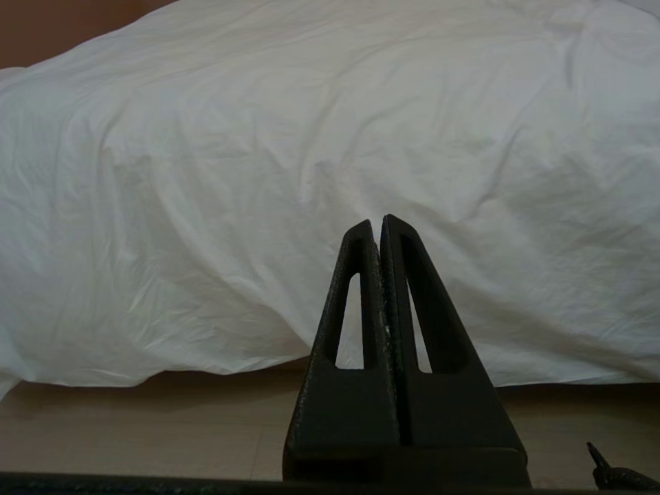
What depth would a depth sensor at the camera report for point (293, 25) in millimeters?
910 millimetres
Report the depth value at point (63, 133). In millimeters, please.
638 millimetres
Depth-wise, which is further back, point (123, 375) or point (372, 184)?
point (123, 375)
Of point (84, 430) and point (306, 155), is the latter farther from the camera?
nope
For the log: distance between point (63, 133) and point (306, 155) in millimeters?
355 millimetres
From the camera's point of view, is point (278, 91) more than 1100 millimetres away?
nope
